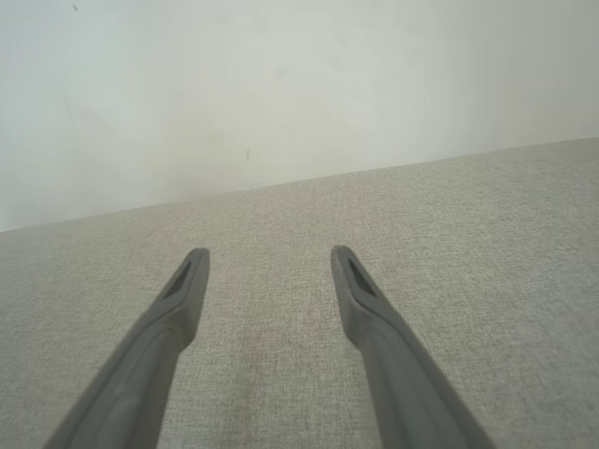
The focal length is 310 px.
which one closer to camera, the pale wall at x=281, y=94 or the point at x=331, y=355?
=> point at x=331, y=355
Where along the depth axis is the point at x=228, y=139, counting from the camera, in centimeters? Leave out the unit.
=> 50
What's the depth to the point at x=432, y=199, in centimeters? Leave out the unit.
=> 26
I want the depth gap: how far behind the point at x=277, y=277 is the point at x=183, y=224, in centimeters? Leave out the unit.
=> 10
Tell me if the point at x=263, y=128 is farther away than the point at x=301, y=407.
=> yes
Measure the point at x=263, y=128 to the point at x=331, y=355, straight line. (in centimeters) Leave out the unit.
=> 42
What is the direct line distance between the point at x=432, y=199 and the pale wall at x=281, y=94, in centimeters? Leave out the unit.
=> 30
